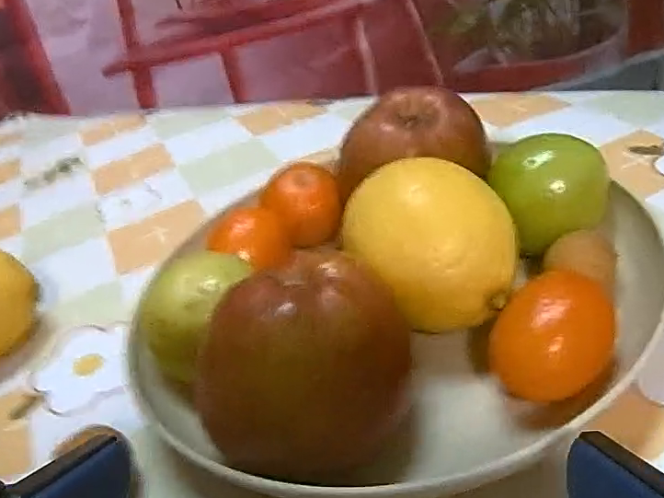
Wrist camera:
To fix the centring error on the plate near (x=463, y=434), should the camera be rotated left or right?
right

Is the plate near (x=463, y=434) closer to the left or right edge of the photo?
right

